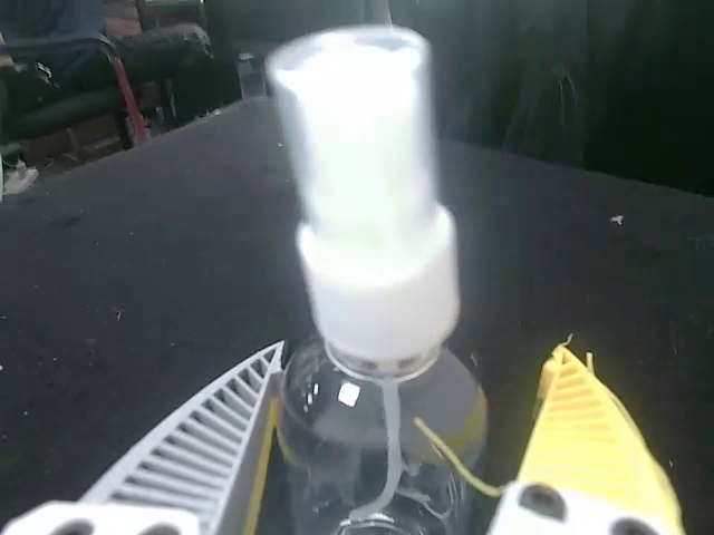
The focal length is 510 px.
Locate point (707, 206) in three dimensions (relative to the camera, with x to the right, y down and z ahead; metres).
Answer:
(0.227, -0.035, 0.317)

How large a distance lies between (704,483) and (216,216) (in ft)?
0.901

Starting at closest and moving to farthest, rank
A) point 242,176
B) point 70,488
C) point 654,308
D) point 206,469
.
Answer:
1. point 206,469
2. point 70,488
3. point 654,308
4. point 242,176

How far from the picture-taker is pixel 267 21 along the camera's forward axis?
5.633 feet

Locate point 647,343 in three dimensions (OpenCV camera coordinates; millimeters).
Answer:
(137, 37, 229)

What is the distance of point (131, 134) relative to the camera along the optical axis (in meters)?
1.569

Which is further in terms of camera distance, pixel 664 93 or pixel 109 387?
pixel 664 93

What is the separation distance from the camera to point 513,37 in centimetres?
42.0

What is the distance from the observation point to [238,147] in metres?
0.398

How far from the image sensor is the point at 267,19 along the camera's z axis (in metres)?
1.714

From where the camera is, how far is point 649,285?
10.26 inches

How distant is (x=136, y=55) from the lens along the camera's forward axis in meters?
1.433

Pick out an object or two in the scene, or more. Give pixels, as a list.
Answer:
- clear bottle (379, 447)

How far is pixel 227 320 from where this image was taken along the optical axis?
248 millimetres

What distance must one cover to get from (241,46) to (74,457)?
71.43 inches

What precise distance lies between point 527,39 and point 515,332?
289 mm

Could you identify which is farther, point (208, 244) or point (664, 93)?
point (664, 93)

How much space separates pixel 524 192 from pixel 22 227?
31.8 centimetres
